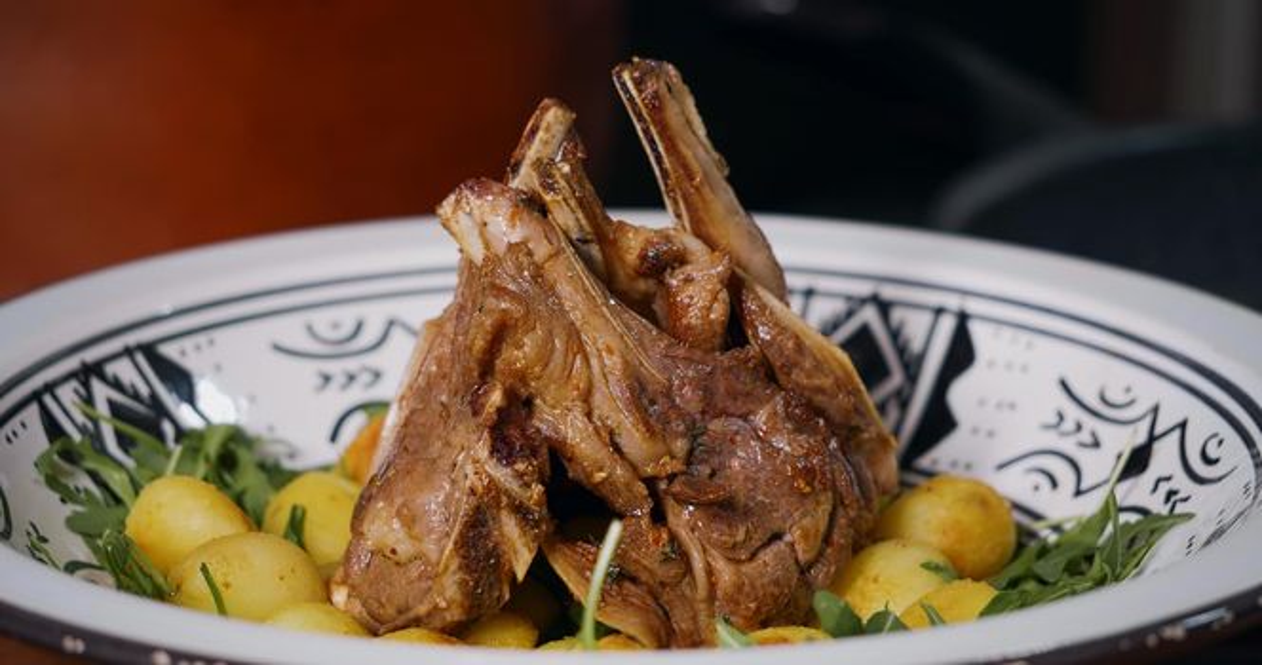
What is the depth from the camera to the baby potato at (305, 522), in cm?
78.1
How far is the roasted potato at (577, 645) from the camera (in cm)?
68.5
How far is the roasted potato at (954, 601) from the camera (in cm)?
70.9
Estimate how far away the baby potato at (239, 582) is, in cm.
72.4
